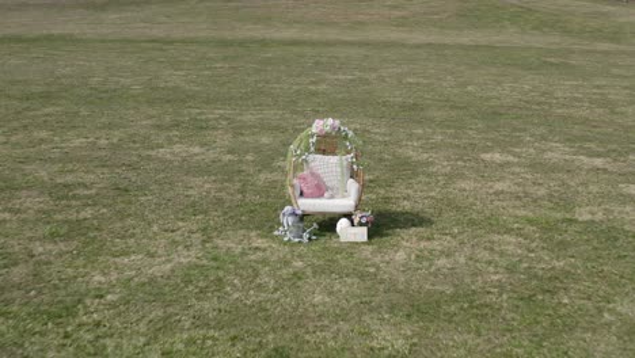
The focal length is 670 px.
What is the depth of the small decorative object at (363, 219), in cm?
924.2
